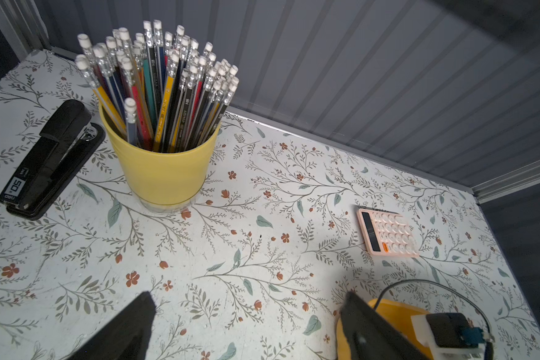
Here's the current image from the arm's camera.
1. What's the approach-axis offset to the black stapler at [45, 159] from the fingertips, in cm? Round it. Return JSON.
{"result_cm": 18}
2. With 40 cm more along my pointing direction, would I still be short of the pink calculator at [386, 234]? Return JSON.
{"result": false}
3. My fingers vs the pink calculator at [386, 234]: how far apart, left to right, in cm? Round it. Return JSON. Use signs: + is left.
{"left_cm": -28}
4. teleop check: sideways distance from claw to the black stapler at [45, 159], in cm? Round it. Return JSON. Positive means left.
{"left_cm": 25}
